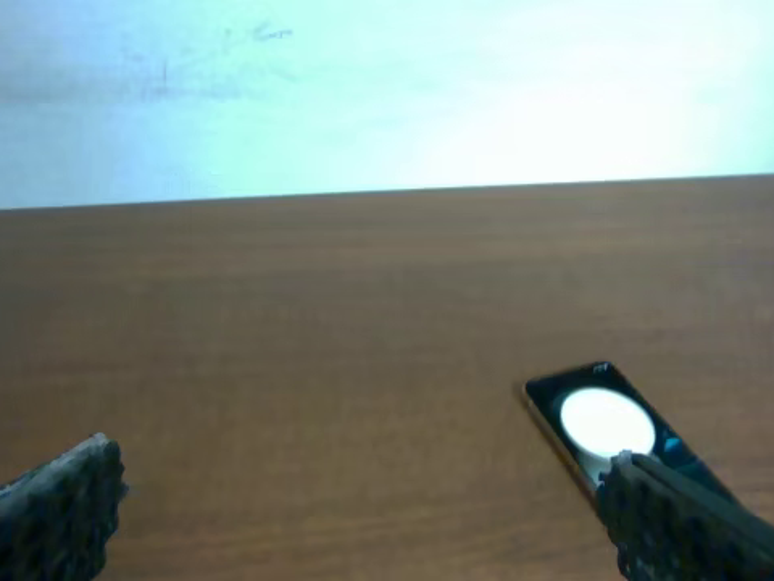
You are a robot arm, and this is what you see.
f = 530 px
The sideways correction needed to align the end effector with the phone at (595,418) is 14.3 cm to the right.
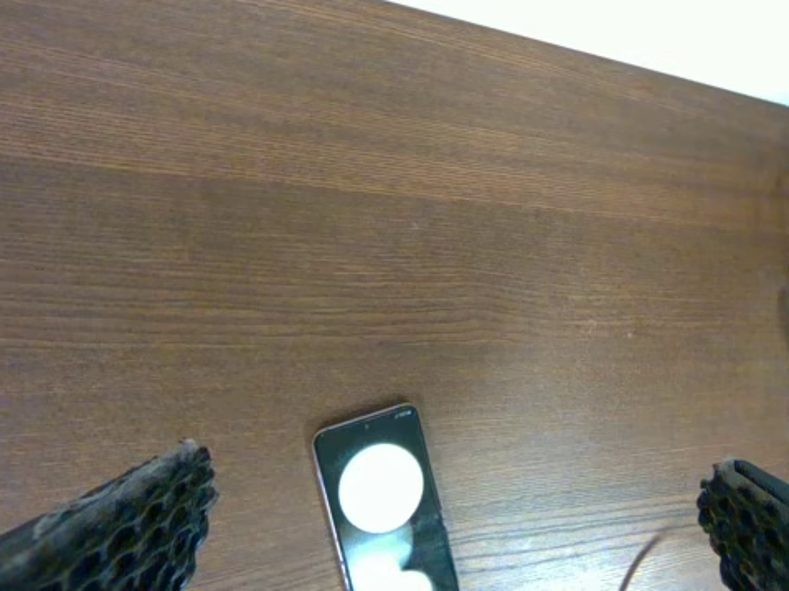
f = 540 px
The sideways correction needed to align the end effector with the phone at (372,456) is 6.3 cm to the left.
